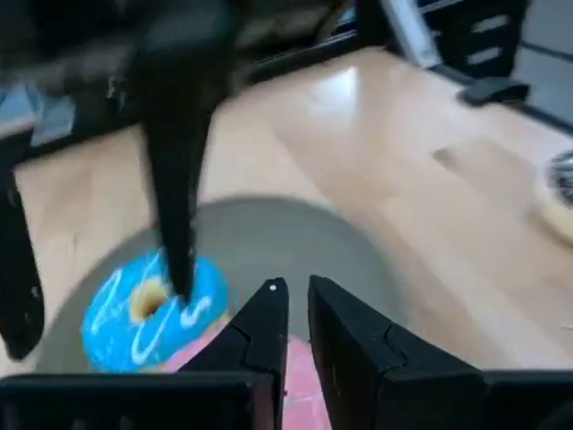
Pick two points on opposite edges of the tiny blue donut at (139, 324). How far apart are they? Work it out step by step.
True span ≈ 8.6 cm
Opposite edges: (83, 344), (222, 274)
Span in the image = √((222 − 83)² + (344 − 274)²) = 156 px
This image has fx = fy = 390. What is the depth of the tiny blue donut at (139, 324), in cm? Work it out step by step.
Depth = focal length × true span / span in the image = 390 × 8.6 / 156 = 21.5 cm
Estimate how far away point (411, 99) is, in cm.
40.3
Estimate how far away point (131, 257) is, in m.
0.269
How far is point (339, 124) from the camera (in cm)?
39.4
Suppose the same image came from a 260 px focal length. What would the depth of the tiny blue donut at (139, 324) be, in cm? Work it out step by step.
Depth = focal length × true span / span in the image = 260 × 8.6 / 156 = 14.3 cm
